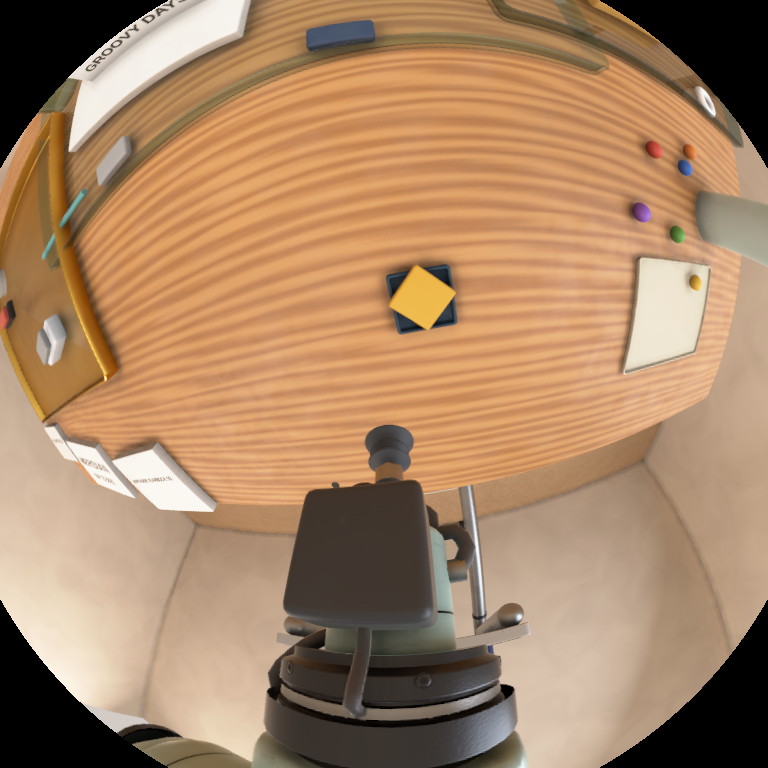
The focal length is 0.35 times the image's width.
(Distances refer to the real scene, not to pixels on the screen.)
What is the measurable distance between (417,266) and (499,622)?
1.824 feet

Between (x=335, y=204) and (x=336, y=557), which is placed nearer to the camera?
(x=336, y=557)

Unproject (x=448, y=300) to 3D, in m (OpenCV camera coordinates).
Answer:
(0.051, -0.066, 0.199)

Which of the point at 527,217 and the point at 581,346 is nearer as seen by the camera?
the point at 527,217

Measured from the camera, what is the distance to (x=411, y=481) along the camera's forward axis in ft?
0.204

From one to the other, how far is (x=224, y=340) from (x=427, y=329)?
7.76 inches

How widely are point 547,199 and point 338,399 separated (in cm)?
27.8

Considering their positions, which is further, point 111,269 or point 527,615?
point 527,615

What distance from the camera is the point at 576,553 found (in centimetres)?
125.1

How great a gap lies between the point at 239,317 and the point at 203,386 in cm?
10.8

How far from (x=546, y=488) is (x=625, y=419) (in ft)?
5.709

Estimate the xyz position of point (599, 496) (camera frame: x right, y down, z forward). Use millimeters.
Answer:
(1759, 918, 1523)

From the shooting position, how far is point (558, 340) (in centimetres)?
22.9

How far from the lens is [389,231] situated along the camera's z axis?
18.3 cm

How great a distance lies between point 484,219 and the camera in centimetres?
17.4

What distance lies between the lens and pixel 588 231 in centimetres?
16.7

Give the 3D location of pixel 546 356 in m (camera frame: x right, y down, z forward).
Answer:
(0.169, -0.029, 0.239)

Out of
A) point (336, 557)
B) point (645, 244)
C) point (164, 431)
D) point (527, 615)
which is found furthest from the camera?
point (527, 615)

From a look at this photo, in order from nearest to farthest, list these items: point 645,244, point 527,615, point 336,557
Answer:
point 336,557, point 645,244, point 527,615

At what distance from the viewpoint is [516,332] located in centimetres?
22.7

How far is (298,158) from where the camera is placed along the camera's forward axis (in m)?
0.147

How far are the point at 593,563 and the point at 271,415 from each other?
2.169 meters

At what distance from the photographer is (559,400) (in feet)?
0.886
